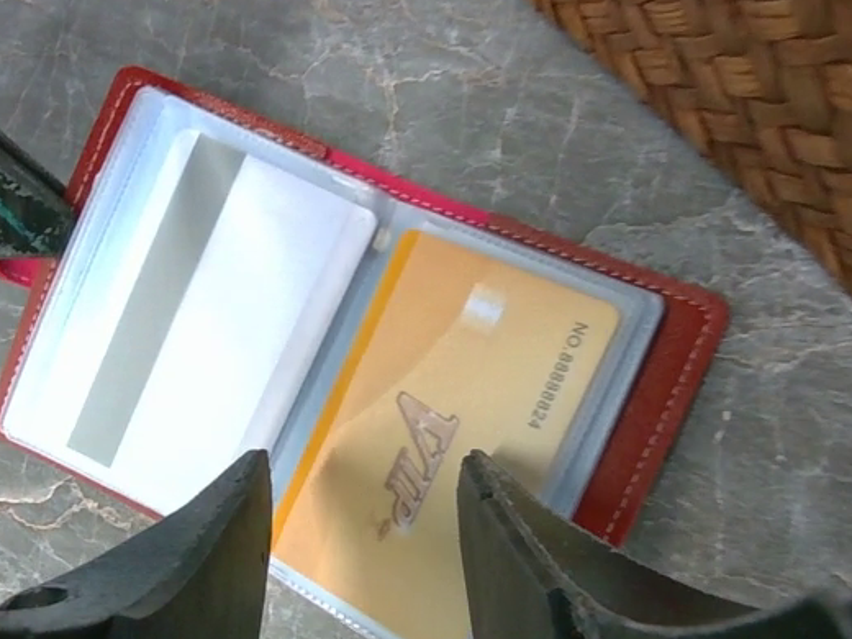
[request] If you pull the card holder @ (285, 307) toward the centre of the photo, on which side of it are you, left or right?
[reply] Right.
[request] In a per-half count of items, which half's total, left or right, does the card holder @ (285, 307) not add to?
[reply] Right.
